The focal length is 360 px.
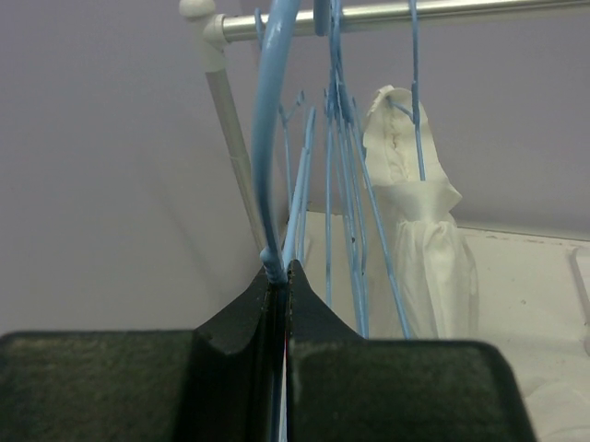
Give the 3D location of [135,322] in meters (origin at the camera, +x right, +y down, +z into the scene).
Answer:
(-0.227, 0.135, 0.488)

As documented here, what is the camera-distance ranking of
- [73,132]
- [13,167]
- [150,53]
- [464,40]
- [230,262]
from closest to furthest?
[13,167] < [73,132] < [150,53] < [464,40] < [230,262]

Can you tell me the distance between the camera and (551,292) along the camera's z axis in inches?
24.60

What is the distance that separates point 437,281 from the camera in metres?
0.287

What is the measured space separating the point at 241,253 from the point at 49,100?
0.451 metres

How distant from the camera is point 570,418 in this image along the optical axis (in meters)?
0.452

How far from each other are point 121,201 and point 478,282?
0.610 meters

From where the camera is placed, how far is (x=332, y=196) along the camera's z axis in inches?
34.93

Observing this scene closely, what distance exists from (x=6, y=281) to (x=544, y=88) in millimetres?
730

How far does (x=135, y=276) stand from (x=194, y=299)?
0.146 meters

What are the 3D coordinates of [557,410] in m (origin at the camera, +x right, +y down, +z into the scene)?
(0.332, 0.241, 0.460)

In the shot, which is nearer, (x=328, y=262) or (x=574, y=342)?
(x=574, y=342)

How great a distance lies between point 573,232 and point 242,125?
2.241ft

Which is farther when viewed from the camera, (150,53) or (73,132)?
(150,53)

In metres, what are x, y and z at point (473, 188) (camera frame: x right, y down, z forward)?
(0.345, -0.071, 0.715)

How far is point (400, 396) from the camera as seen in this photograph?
0.034 metres

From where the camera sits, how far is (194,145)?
22.40 inches

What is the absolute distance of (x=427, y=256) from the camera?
0.293m

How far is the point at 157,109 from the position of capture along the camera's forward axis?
0.487 m

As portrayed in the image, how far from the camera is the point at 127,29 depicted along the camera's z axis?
0.425m

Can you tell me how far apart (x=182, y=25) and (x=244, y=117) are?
20.3 cm

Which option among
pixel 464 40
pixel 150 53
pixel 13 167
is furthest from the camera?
pixel 464 40
